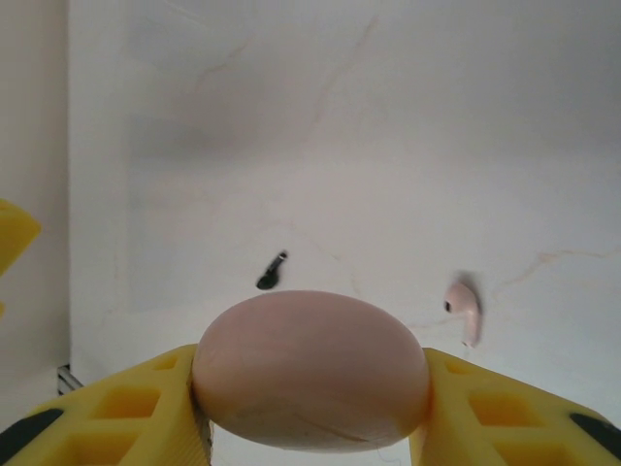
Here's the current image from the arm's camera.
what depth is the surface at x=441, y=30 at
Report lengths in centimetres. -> 20 centimetres
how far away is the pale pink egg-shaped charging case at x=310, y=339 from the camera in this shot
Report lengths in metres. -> 0.06 metres
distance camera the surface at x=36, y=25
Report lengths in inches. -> 26 inches
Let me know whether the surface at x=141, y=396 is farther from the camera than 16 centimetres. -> no
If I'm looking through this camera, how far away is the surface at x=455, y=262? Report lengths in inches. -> 8 inches
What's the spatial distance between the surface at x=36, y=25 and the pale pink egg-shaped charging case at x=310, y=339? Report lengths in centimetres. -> 85 centimetres
